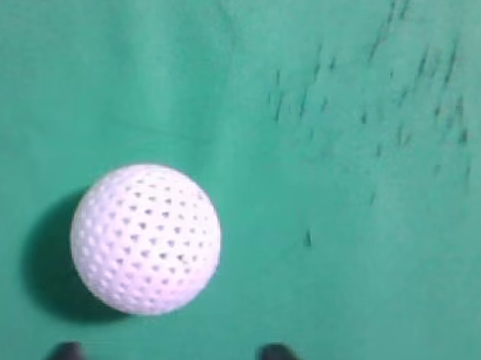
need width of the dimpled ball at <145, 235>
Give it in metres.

0.039 metres wide.

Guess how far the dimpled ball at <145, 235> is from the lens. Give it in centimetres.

Roughly 15.3 centimetres.

